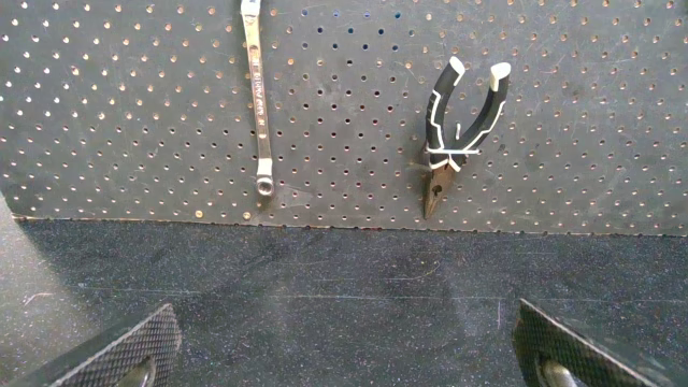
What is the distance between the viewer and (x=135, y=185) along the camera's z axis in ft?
1.182

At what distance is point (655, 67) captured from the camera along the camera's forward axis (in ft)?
0.985

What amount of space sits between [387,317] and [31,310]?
11.27 inches

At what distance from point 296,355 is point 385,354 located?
0.064 meters

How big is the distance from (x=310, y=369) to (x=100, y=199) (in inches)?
11.39

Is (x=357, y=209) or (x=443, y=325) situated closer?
(x=443, y=325)

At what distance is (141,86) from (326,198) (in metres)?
0.202

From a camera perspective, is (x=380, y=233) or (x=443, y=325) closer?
(x=443, y=325)

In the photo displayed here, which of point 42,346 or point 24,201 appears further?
point 24,201

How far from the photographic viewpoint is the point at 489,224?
37.4 cm

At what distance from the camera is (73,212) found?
376 mm

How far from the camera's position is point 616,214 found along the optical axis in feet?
1.193

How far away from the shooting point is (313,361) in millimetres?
246

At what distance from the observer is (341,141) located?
337 millimetres

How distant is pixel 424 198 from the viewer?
1.190 feet

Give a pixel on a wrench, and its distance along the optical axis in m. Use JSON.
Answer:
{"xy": [256, 102], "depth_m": 0.307}

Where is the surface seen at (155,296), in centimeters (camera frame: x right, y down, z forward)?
(-15.3, 8.6, 29.3)

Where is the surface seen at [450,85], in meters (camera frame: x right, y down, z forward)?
(0.086, -0.082, 0.262)
